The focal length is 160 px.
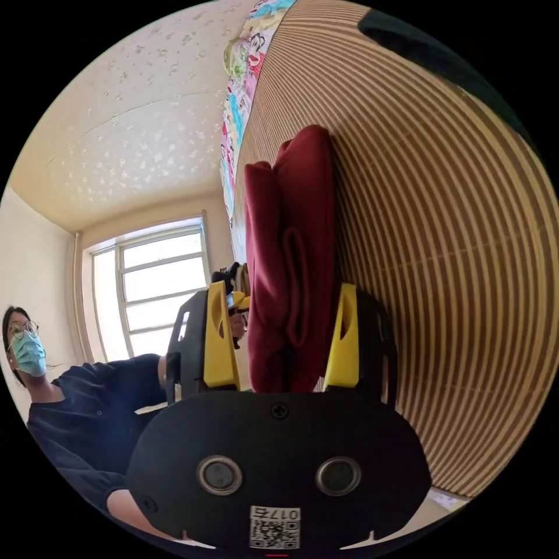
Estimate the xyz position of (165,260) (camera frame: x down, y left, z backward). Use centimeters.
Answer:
(-30.8, 151.7, -189.0)

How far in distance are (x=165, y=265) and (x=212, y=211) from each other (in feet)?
3.157

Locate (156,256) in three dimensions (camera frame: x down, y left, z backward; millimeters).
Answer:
(-367, 1645, -1856)

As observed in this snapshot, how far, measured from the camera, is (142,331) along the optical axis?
1759 mm

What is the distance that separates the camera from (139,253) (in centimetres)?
177.8

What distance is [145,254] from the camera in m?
1.807

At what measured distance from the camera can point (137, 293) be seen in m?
1.768

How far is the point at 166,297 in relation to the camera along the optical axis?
1893mm

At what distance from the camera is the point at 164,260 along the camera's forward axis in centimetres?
188.8

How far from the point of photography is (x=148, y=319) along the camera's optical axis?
1.814m

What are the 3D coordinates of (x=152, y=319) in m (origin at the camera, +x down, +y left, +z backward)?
(0.498, 1.715, -1.831)

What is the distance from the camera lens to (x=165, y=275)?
1896 mm

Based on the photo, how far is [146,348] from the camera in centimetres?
176.5

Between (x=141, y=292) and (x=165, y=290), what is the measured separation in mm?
396

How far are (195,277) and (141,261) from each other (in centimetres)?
86.2
